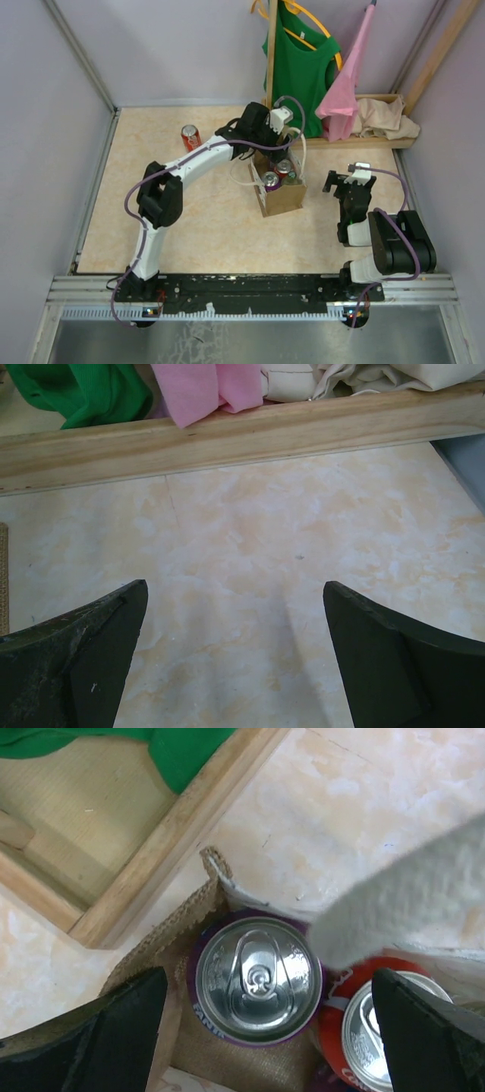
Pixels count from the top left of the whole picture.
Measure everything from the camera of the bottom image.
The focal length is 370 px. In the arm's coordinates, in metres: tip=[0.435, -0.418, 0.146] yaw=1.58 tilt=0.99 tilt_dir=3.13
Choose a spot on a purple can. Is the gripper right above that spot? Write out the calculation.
Purple can: at (257, 979)
Spot straight below the gripper: (268, 977)
Offset right in the picture ~ -0.005 m
Offset up in the picture ~ -0.001 m
Picture right, in the arm's axes = (cos(yaw), sin(yaw)) = (cos(1.58), sin(1.58)) = (-0.009, 1.000)
Picture up, in the arm's axes = (-sin(yaw), cos(yaw)) = (-1.000, -0.009)
Move = offset right * picture right + offset up * picture up = -0.005 * (-0.009, 1.000) + (-0.001) * (-1.000, -0.009) = (0.001, -0.005) m
Target = tip + move = (0.435, -0.418) + (0.001, -0.005) = (0.436, -0.423) m
Length of the move = sqrt(0.001**2 + (-0.005)**2) = 0.005 m
Lined up (within 0.02 m)? 0.005 < 0.02, so yes
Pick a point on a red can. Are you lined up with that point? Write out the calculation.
Red can: at (361, 1038)
Spot straight below the gripper: (268, 977)
Offset right in the picture ~ 0.040 m
Offset up in the picture ~ -0.026 m
Picture right, in the arm's axes = (cos(yaw), sin(yaw)) = (cos(1.58), sin(1.58)) = (-0.009, 1.000)
Picture up, in the arm's axes = (-sin(yaw), cos(yaw)) = (-1.000, -0.009)
Move = offset right * picture right + offset up * picture up = 0.040 * (-0.009, 1.000) + (-0.026) * (-1.000, -0.009) = (0.026, 0.040) m
Target = tip + move = (0.435, -0.418) + (0.026, 0.040) = (0.461, -0.378) m
Length of the move = sqrt(0.026**2 + 0.040**2) = 0.048 m
Lined up (within 0.02 m)? 0.048 >= 0.02, so no
